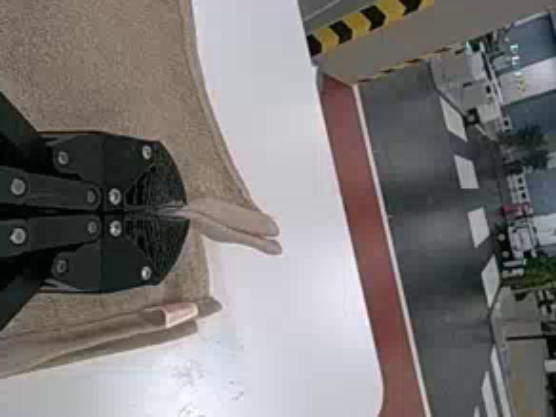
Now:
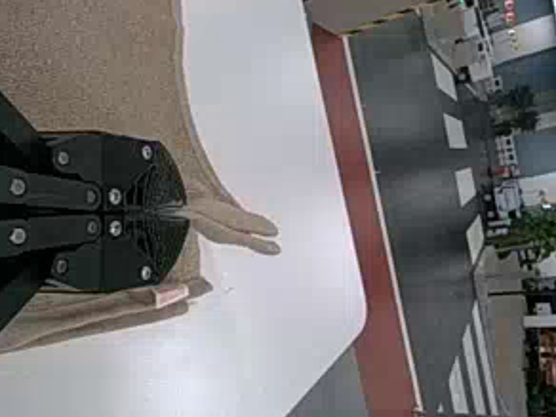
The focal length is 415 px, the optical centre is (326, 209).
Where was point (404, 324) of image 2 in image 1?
[420, 373]
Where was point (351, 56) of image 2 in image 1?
[361, 104]
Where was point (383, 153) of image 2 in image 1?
[396, 197]
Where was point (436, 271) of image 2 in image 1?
[452, 315]
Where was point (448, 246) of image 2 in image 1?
[463, 288]
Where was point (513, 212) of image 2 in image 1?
[528, 252]
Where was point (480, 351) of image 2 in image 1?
[501, 399]
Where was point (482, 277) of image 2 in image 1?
[500, 320]
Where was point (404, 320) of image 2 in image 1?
[420, 369]
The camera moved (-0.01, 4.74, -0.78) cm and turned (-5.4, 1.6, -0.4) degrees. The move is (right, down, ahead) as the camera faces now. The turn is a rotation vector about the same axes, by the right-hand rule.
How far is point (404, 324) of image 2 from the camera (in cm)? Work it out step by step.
In image 1: (420, 373)
Lens distortion: small
Corrected for the turn = (420, 373) rotated by (5.4, -1.6, 0.4) degrees = (404, 329)
Shift in y = 329 - 324 = 5 px, too small to triangulate
Depth by eye ≈ 329.5 cm
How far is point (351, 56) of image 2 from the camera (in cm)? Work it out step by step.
In image 1: (361, 104)
Lens distortion: small
Corrected for the turn = (361, 104) rotated by (5.4, -1.6, 0.4) degrees = (351, 62)
Shift in y = 62 - 56 = 6 px, too small to triangulate
Depth by eye ≈ 328.8 cm
